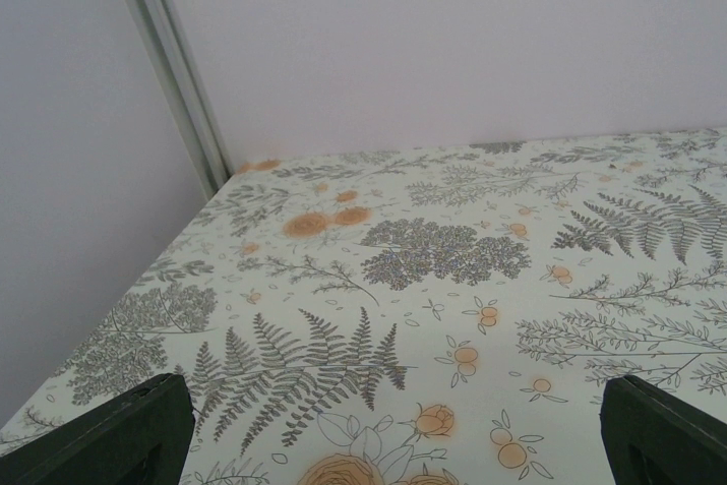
### Estimate the straight-line distance from the gripper tips to the floral cloth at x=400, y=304. Tell me briefly.
193 mm from the fingertips.

